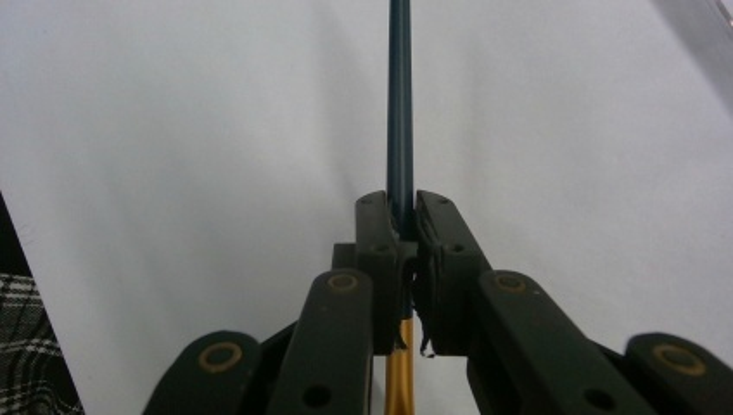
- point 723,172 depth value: 15.2 cm
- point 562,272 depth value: 14.7 cm
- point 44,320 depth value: 19.0 cm
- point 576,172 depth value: 15.3 cm
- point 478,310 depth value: 7.0 cm
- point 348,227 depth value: 15.0 cm
